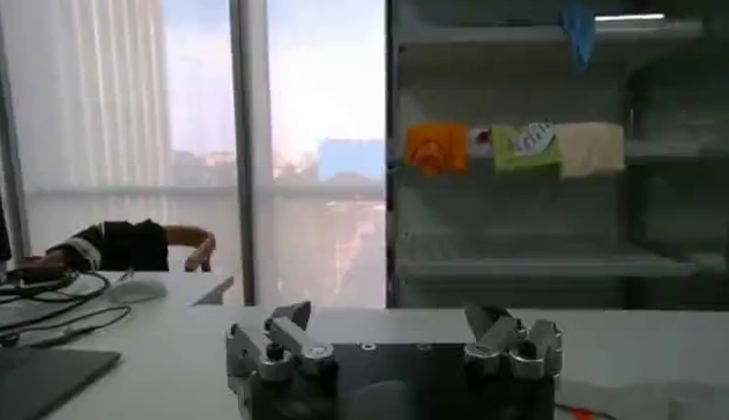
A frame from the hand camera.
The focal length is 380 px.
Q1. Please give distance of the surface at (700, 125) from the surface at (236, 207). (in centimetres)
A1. 182.2 cm

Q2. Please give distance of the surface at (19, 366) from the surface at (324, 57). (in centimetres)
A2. 157.9 cm

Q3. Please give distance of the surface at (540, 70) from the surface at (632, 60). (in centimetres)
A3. 30.5 cm

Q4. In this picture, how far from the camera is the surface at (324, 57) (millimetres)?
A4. 1744 mm

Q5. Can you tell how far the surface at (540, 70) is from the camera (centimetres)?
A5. 147.2 cm

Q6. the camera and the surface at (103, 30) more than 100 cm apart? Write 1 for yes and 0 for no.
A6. 1

